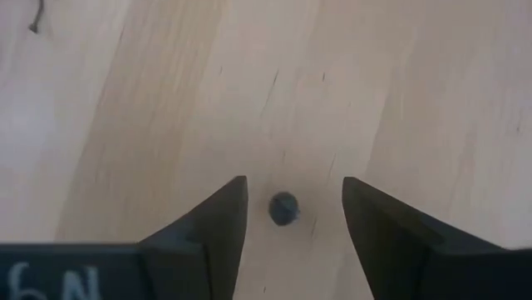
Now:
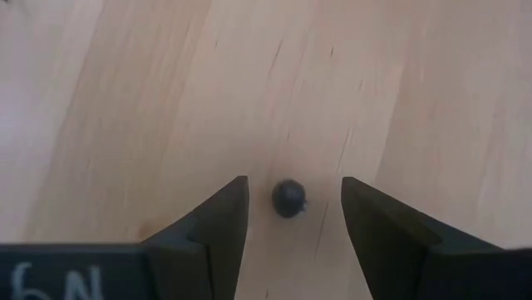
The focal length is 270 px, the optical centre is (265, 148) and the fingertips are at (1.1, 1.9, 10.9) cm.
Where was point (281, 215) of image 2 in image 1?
[277, 223]
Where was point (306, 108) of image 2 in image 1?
[300, 128]
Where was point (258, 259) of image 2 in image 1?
[256, 261]
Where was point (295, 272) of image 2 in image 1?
[289, 272]
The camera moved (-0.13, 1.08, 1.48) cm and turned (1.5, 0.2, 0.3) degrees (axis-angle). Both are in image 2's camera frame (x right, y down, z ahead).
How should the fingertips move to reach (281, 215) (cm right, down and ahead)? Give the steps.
In image 1: (277, 223)
Lens distortion: small
Corrected for the turn = (277, 223) rotated by (-1.5, -0.2, -0.3) degrees = (277, 231)
Disparity in y = 231 - 215 = 16 px
Pixels from centre = 231 - 148 = 83 px
Depth = (focal length · move down - pixels from centre · move ahead) / disparity = (270 · 1.08 - 83 · 1.48) / 16 = (291.6 - 122.84) / 16 = 168.76 / 16 = 10.5 cm
Right of the camera = (x - centre x) · depth / focal length = (281 - 265) · 10.5 / 270 = 0.6 cm
Down from the camera = (y - centre y) · depth / focal length = (215 - 148) · 10.5 / 270 = 2.6 cm
From the fingertips = (right, down, depth) - fingertips = (0.6, 2.6, 10.5) - (1.1, 1.9, 10.9) = (-0.5, 0.7, -0.4) cm
Between the fingers? yes
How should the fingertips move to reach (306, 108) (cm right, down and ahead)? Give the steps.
In image 1: (300, 128)
Lens distortion: small
Corrected for the turn = (300, 128) rotated by (-1.5, -0.2, -0.3) degrees = (299, 135)
Disparity in y = 135 - 108 = 27 px
Pixels from centre = 135 - 148 = -13 px
Depth = (focal length · move down - pixels from centre · move ahead) / disparity = (270 · 1.08 - (-13) · 1.48) / 27 = (291.6 - (-19.24)) / 27 = 310.84 / 27 = 11.5 cm
Right of the camera = (x - centre x) · depth / focal length = (306 - 265) · 11.5 / 270 = 1.7 cm
Down from the camera = (y - centre y) · depth / focal length = (108 - 148) · 11.5 / 270 = -1.7 cm
From the fingertips = (right, down, depth) - fingertips = (1.7, -1.7, 11.5) - (1.1, 1.9, 10.9) = (0.6, -3.6, 0.6) cm
Between the fingers? no
